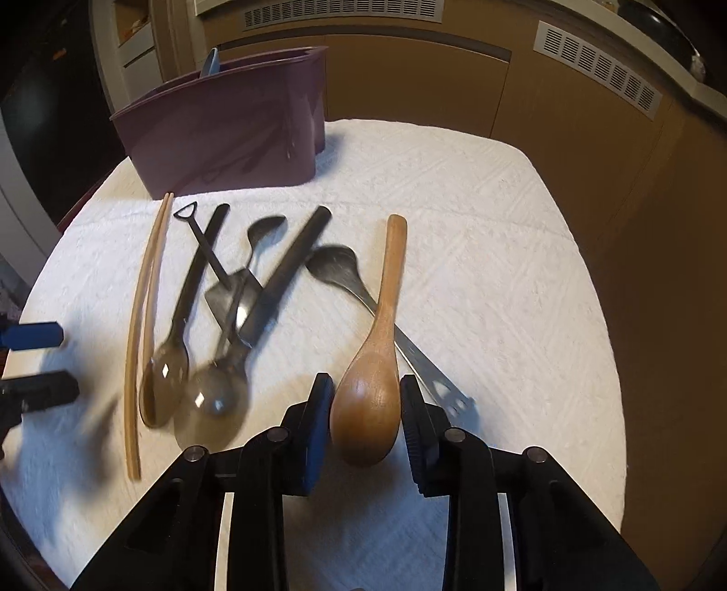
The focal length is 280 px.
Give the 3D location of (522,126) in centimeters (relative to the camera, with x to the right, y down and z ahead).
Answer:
(34.3, -39.4, 43.9)

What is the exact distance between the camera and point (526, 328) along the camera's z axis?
0.144m

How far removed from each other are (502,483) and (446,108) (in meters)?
0.683

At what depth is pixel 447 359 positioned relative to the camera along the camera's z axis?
0.134 m

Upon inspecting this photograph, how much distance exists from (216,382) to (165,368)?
0.116ft

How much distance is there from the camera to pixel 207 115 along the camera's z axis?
0.140 m

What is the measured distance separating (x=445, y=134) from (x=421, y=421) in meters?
0.300

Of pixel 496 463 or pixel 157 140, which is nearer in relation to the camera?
pixel 496 463

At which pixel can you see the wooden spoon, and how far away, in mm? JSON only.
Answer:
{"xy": [373, 387], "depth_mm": 114}

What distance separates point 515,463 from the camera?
6.6cm

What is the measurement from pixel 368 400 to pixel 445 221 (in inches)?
5.32

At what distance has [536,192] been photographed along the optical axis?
0.217 metres

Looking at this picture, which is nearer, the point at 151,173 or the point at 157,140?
the point at 157,140

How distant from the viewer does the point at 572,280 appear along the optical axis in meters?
0.164

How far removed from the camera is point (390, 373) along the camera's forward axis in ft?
0.395

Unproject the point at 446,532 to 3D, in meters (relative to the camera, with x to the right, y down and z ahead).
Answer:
(0.037, 0.100, 0.091)

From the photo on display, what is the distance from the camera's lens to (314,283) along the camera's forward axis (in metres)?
0.155

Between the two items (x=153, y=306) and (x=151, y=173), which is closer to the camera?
(x=153, y=306)
